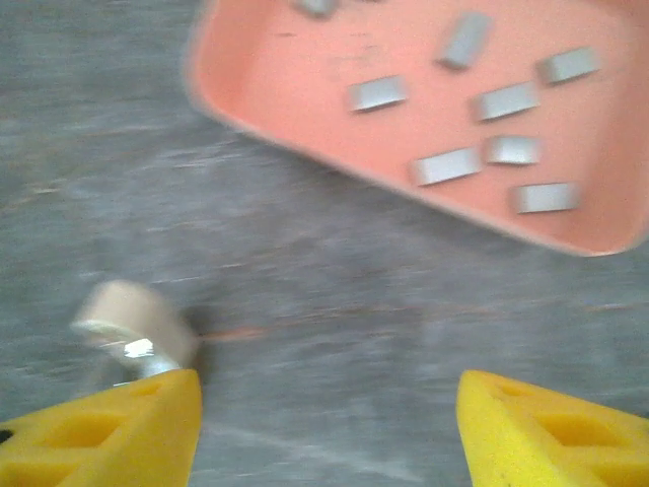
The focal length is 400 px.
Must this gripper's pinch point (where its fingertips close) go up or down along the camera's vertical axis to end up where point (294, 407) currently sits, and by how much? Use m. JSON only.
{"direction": "down", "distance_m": 0.043}

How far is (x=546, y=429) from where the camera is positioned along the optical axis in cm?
6.7

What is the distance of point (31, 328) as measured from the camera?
19.6 centimetres

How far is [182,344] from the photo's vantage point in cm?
15.8

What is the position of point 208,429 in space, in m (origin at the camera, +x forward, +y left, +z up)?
(0.188, 0.057, -0.090)

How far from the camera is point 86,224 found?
19.7cm

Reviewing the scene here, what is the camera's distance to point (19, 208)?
0.656 feet

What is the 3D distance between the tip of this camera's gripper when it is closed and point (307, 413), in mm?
104

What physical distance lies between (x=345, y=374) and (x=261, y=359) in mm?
40

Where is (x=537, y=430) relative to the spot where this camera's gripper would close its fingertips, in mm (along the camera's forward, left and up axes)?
(-29, -34, 4)

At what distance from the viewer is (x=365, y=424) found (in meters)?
0.18

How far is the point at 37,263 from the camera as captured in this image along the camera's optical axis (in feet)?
0.65

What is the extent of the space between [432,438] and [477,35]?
18.8 centimetres

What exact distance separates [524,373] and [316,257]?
0.11 metres

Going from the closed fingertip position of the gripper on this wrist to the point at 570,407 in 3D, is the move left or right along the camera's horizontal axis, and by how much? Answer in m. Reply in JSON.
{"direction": "right", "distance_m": 0.044}

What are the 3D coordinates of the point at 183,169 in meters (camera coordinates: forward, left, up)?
(0.196, 0.072, 0.035)

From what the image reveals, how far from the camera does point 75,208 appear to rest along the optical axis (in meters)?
0.20

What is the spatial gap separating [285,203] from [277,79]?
0.06 m

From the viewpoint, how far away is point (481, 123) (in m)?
0.18

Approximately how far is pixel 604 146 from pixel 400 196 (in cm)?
9.4

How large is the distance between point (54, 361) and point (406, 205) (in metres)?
0.19

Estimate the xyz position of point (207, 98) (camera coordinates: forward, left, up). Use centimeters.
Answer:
(15.3, 4.7, 5.5)
